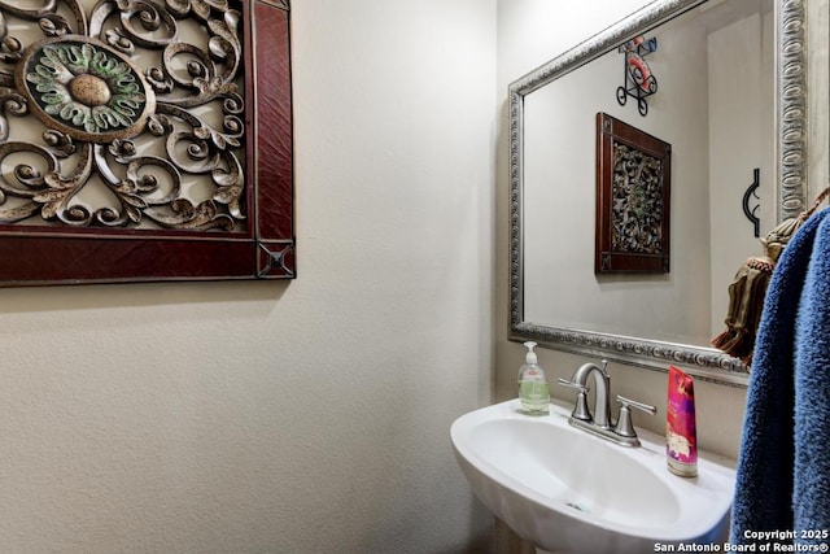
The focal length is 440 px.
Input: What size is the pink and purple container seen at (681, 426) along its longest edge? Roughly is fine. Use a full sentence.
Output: From one end to the other, the pink and purple container seen at (681, 426) is roughly 19 cm.
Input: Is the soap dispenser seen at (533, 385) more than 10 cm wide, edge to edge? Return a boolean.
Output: false
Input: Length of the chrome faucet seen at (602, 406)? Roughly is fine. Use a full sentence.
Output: At its longest, the chrome faucet seen at (602, 406) measures roughly 20 cm.
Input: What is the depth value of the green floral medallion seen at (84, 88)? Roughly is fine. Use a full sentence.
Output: From the lens, the green floral medallion seen at (84, 88) is about 80 cm away.
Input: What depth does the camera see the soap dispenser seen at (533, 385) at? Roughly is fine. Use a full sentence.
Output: The scene depth at the soap dispenser seen at (533, 385) is 101 cm.
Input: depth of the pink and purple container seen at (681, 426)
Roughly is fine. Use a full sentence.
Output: The pink and purple container seen at (681, 426) sits 75 cm from the camera.
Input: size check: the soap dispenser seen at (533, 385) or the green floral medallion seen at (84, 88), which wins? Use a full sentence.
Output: Judging true size, the larger of the soap dispenser seen at (533, 385) and the green floral medallion seen at (84, 88) is the green floral medallion.
